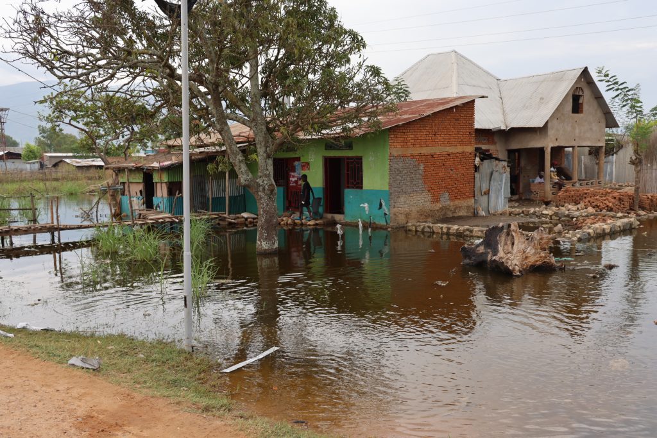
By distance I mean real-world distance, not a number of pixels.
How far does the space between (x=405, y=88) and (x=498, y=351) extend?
22.8 metres

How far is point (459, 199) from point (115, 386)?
651 inches

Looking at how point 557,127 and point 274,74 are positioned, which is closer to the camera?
point 274,74

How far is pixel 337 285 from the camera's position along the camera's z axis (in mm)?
11195

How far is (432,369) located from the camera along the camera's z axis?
22.6 ft

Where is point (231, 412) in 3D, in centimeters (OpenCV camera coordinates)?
(-99, 199, 562)

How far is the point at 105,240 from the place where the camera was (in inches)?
569

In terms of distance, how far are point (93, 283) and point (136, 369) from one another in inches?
229

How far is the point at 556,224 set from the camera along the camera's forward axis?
18.8 meters

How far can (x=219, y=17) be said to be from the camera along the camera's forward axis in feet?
41.2

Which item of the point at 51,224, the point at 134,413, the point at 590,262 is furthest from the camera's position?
the point at 51,224

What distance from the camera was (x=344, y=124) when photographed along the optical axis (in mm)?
15750

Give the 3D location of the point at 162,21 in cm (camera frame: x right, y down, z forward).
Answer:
(-413, -490, 1356)

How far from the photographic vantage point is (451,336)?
8.05 metres

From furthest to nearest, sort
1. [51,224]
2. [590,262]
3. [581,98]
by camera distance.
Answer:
1. [581,98]
2. [51,224]
3. [590,262]

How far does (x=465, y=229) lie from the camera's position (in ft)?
56.1

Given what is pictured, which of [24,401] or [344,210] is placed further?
[344,210]

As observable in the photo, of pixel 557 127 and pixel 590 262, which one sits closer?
pixel 590 262

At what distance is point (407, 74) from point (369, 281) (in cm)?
2078

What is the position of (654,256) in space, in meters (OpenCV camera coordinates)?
(7.94, 0.91, 13.33)

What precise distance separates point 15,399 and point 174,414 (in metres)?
1.70

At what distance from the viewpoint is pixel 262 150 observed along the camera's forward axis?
47.7 feet

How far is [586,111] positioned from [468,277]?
709 inches
